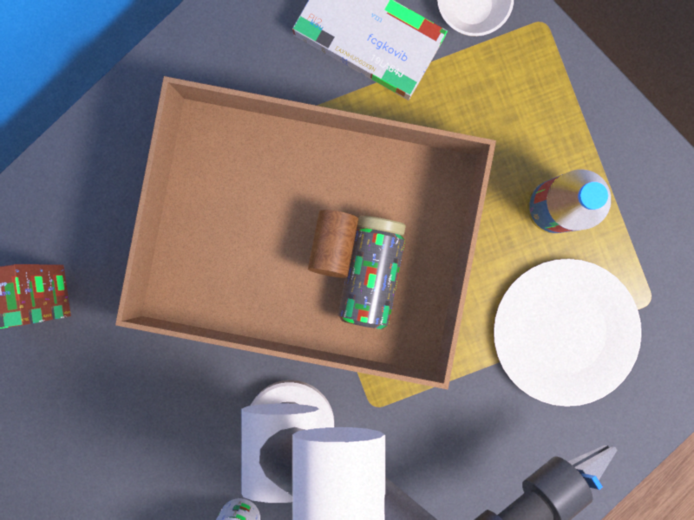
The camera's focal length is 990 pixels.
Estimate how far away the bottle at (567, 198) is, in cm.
112.7
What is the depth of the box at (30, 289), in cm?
114.4
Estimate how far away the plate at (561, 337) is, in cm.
126.8
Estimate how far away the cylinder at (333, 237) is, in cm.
121.8
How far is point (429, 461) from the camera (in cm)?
128.8
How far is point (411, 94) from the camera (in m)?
1.27
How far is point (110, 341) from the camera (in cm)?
128.9
